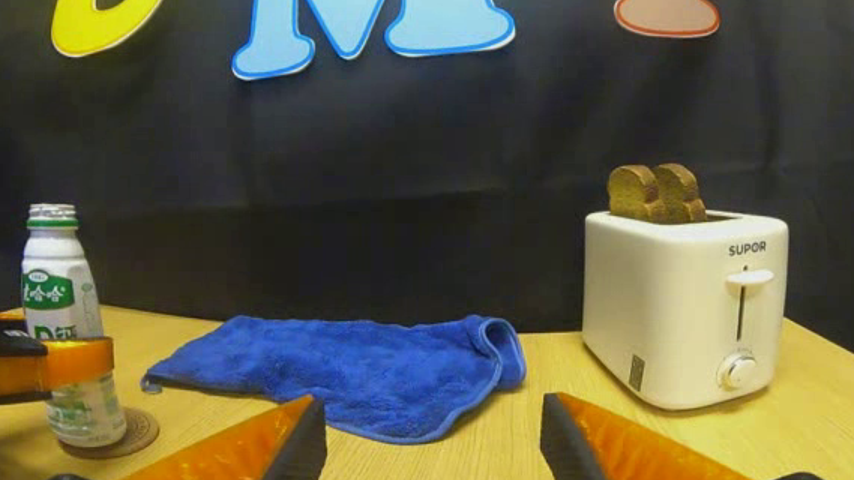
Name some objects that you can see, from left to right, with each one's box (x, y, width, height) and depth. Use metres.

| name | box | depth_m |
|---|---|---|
| blue towel | [141, 315, 384, 129] | 0.370 |
| white toaster | [582, 210, 206, 200] | 0.282 |

